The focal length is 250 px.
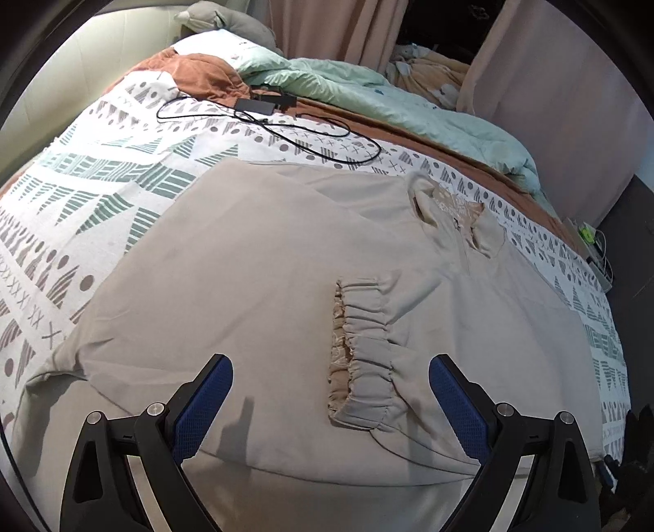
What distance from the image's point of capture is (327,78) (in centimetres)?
68.6

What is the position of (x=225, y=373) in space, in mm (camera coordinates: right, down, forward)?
(-47, 40, 102)

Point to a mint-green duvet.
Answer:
(388,98)

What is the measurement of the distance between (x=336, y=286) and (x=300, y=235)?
6.2cm

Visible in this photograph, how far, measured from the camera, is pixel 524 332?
239mm

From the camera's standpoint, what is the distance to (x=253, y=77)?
0.535 metres

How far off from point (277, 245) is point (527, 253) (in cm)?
45.9

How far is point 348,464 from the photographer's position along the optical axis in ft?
0.408

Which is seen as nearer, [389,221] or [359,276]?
[359,276]

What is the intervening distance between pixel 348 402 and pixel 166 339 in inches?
4.88

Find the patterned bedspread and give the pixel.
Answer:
(101, 184)

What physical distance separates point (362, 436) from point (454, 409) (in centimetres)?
8.1

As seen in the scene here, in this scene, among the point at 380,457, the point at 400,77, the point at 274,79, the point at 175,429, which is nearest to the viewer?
the point at 175,429

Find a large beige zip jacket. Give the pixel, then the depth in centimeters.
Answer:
(262,277), 19.0 centimeters

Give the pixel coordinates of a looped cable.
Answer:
(271, 128)

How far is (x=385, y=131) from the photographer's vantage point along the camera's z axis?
53.1cm

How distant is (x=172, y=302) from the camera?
155mm

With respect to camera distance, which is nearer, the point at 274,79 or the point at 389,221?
the point at 389,221

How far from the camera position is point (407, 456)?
0.133 m

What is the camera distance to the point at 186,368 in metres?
0.134

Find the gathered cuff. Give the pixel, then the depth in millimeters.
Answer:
(363, 348), 160 millimeters

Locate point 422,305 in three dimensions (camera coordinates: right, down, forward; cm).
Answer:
(8.4, 1.8, 21.3)
